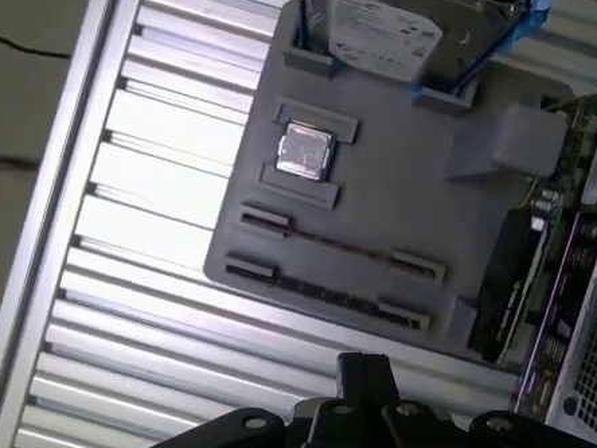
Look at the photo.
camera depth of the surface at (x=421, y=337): 37 cm
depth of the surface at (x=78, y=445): 40 cm
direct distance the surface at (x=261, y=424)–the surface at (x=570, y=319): 29 cm
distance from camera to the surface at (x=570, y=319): 33 cm
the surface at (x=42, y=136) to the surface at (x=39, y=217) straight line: 88 cm
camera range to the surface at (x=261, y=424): 11 cm
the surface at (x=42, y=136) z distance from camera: 116 cm
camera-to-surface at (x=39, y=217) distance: 39 cm
